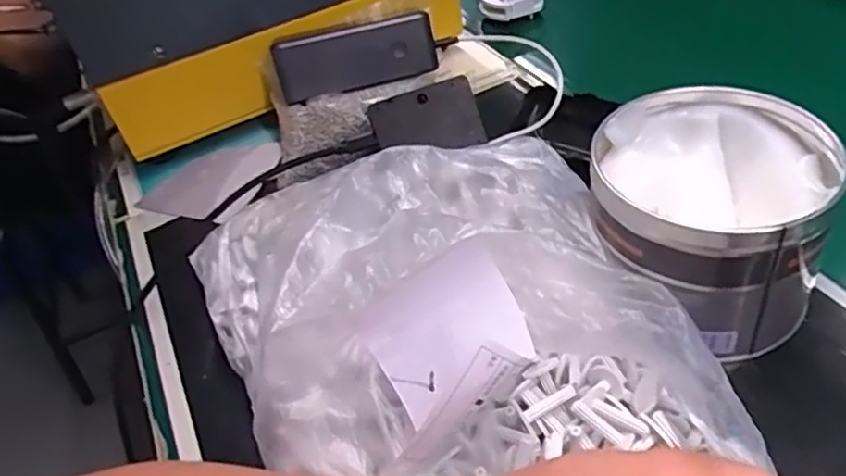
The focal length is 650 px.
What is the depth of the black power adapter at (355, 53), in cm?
53.2
